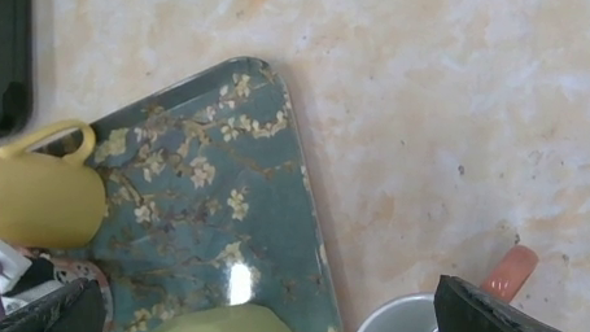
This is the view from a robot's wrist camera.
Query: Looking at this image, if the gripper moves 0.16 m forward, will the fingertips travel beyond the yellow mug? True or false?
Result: false
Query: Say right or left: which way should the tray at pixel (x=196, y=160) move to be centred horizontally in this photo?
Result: right
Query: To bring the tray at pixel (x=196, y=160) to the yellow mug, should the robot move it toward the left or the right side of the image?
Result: left
